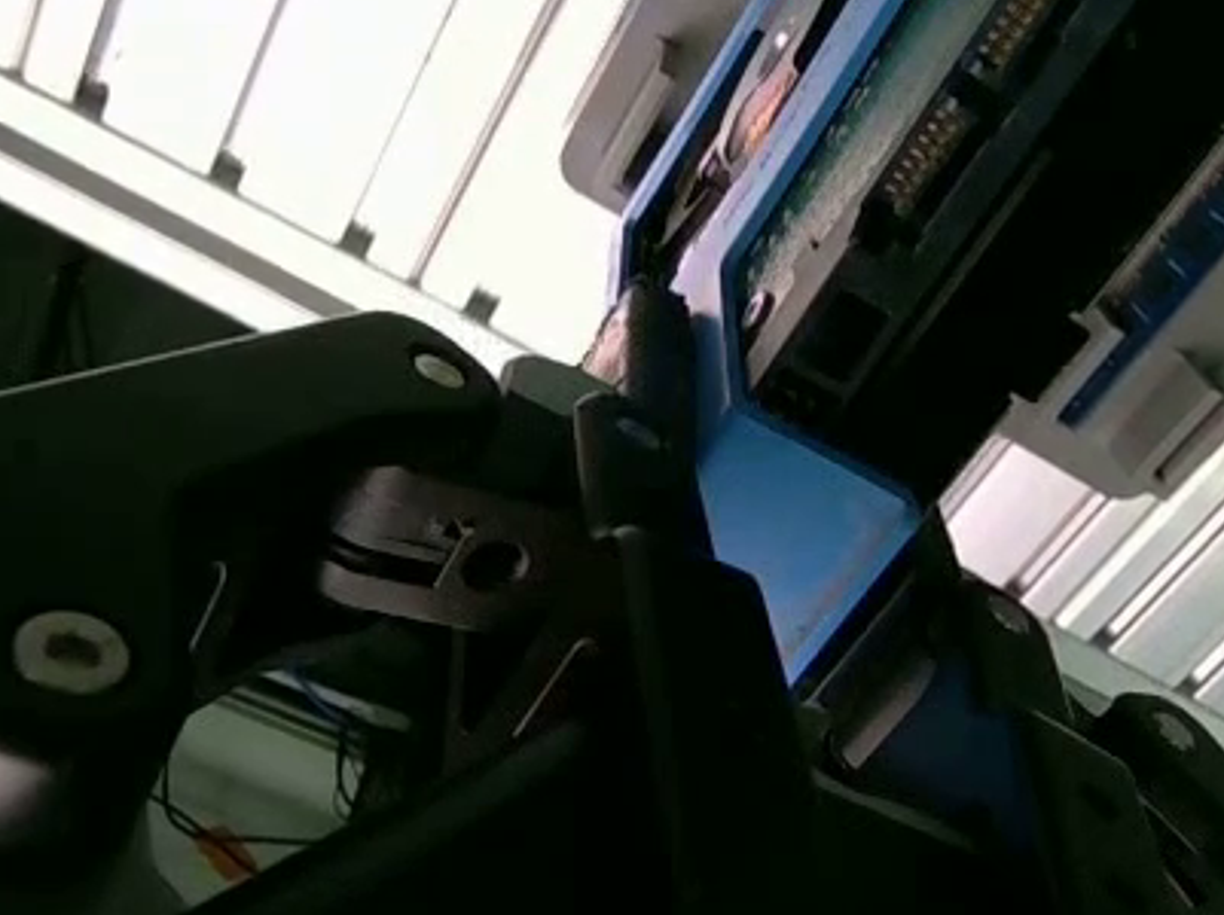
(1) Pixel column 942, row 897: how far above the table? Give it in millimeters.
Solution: 275
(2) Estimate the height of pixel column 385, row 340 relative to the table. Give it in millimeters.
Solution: 235
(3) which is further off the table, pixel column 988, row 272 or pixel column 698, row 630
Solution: pixel column 698, row 630
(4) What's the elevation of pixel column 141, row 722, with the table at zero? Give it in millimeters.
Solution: 284
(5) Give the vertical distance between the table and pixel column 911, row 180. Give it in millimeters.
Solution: 214
